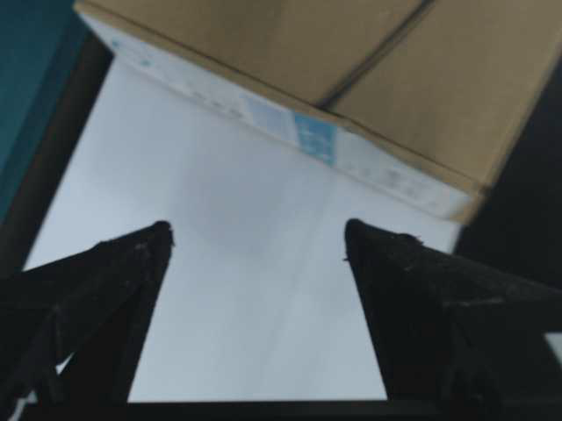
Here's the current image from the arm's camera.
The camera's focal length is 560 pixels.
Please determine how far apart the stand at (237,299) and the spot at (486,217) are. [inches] roughly 5.5 in
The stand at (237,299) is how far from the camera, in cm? roughly 30.2 cm
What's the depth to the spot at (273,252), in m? roughly 0.302 m
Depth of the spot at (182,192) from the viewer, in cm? roughly 31.1 cm
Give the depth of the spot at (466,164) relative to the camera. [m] roughly 0.212 m
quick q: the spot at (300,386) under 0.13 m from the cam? no
